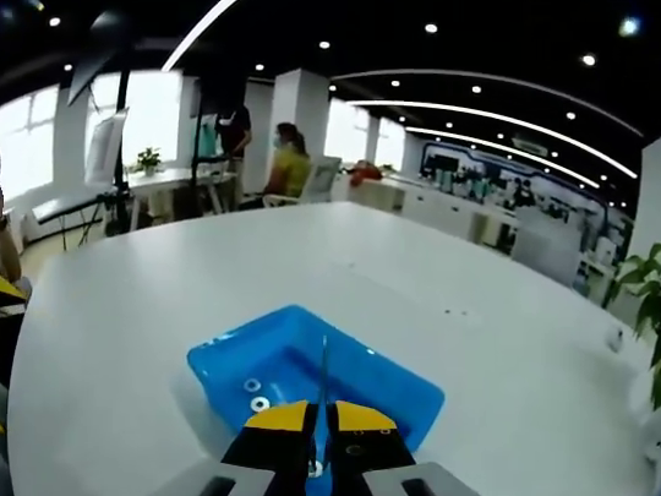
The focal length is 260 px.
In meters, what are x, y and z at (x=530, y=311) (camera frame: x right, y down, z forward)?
(0.417, 0.116, 0.408)

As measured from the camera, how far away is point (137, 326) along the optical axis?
0.805ft

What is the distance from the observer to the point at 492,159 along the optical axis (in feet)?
14.580

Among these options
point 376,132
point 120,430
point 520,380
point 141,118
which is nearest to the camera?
point 120,430

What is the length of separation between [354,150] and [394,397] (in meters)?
5.723

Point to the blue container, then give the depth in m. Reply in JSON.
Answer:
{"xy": [217, 375], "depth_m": 0.181}

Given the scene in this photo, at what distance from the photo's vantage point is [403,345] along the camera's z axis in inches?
11.50

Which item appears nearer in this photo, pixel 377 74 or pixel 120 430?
pixel 120 430

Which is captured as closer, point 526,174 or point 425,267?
point 425,267

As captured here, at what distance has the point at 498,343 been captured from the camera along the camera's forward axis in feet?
1.008

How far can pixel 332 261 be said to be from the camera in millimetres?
503

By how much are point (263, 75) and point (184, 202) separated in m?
3.158

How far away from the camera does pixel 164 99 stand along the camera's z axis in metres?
3.083

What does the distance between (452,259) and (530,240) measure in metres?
0.985

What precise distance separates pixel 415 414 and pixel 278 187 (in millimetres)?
1923

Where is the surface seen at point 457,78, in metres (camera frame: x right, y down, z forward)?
(1.951, -2.656, 3.020)

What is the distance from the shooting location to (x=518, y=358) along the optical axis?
0.902ft

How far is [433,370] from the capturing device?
0.255 m
